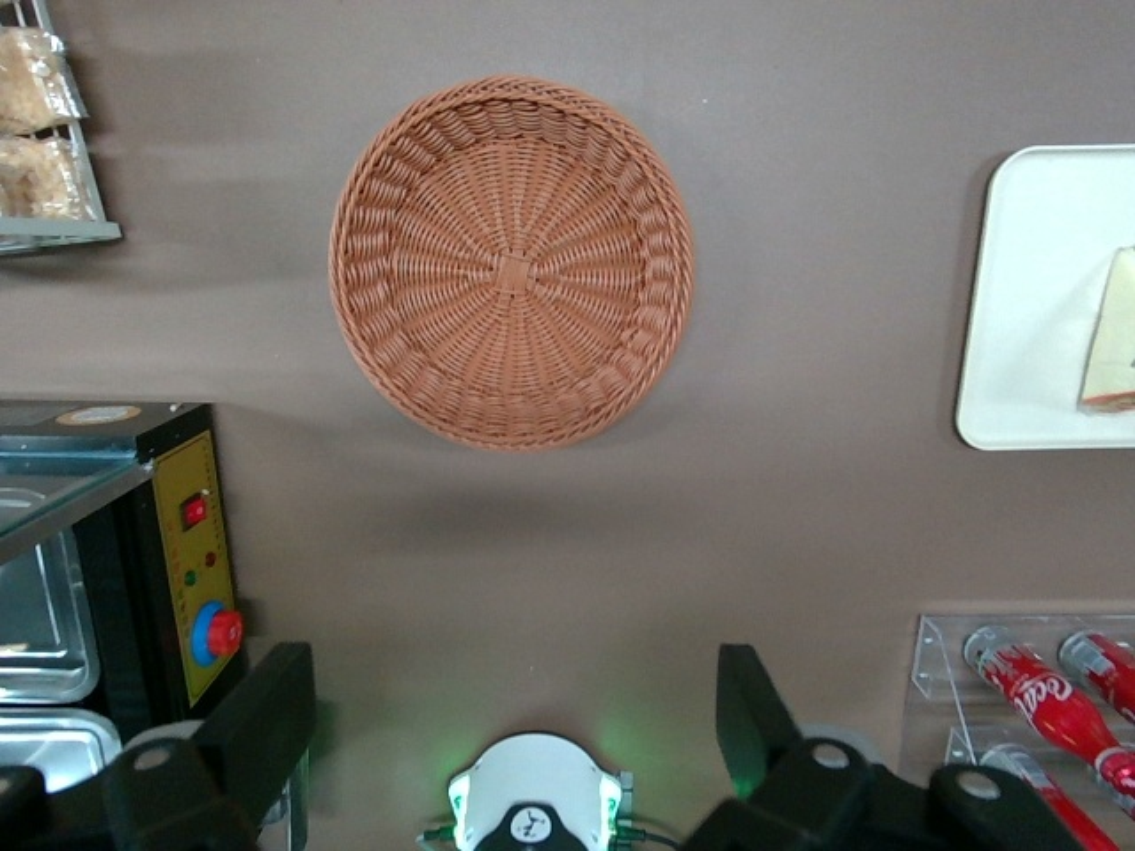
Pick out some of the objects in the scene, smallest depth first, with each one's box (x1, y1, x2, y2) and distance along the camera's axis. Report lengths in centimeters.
- packaged bread: [0, 137, 94, 220], 54.3 cm
- black and yellow oven: [0, 401, 247, 787], 56.8 cm
- round wicker basket: [330, 76, 693, 450], 58.9 cm
- white rectangular tray: [956, 145, 1135, 450], 59.2 cm
- silver metal tray: [0, 709, 121, 792], 60.2 cm
- silver metal tray: [0, 488, 101, 704], 60.7 cm
- red soda bottle: [963, 626, 1135, 796], 62.7 cm

